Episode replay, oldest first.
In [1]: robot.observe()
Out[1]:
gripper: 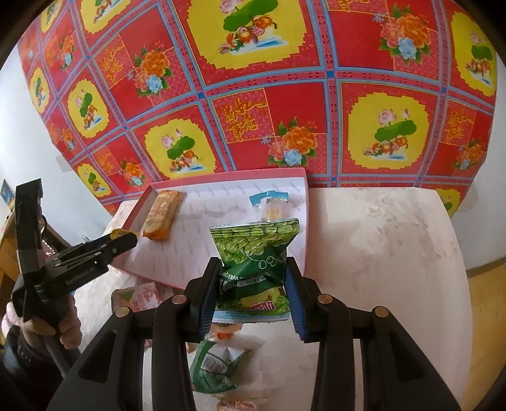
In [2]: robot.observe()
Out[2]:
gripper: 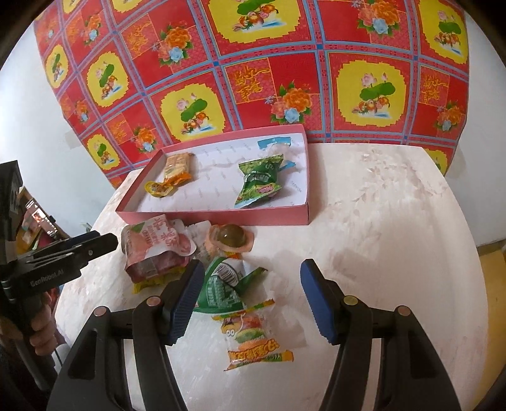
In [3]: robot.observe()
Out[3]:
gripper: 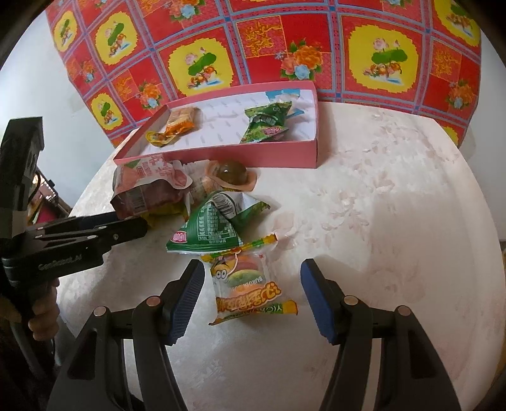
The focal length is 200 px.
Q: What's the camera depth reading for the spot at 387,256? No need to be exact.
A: ~11 cm
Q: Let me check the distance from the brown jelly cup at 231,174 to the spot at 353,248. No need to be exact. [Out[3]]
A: ~12 cm
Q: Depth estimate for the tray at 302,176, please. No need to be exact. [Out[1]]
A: ~26 cm
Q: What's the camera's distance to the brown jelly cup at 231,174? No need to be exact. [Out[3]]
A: ~17 cm
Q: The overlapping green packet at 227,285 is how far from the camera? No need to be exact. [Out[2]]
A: ~14 cm
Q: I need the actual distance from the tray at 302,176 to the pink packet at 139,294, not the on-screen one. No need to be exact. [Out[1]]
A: ~25 cm
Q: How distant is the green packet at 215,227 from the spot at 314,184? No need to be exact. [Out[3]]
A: ~10 cm
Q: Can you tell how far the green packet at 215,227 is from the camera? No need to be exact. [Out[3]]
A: ~12 cm
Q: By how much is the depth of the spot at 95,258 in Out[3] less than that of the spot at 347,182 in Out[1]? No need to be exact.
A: 17 cm
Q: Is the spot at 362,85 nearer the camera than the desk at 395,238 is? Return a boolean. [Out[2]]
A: False
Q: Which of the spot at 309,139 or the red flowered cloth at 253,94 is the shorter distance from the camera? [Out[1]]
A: The red flowered cloth at 253,94
